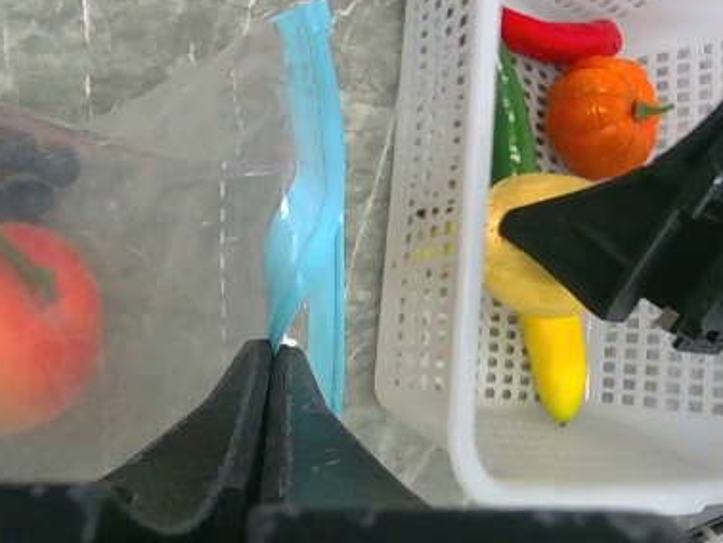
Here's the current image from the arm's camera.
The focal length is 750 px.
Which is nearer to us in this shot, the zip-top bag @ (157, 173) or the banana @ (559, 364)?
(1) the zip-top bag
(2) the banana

(1)

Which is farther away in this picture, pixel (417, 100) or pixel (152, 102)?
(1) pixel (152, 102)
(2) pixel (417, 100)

(2)

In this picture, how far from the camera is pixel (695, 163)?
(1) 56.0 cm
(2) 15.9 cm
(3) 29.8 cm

(3)

